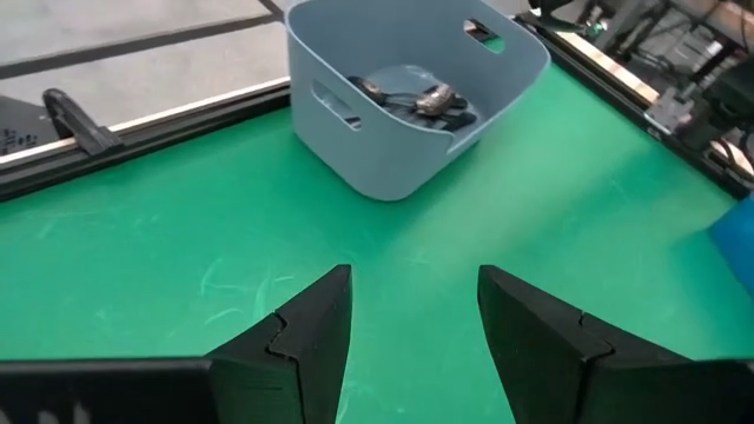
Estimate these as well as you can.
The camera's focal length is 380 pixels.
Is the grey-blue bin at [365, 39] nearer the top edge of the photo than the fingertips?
Yes.
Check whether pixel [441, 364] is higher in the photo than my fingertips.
No.
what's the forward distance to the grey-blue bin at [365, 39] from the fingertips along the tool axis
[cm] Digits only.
37.8
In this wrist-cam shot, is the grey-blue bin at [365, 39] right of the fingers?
No.
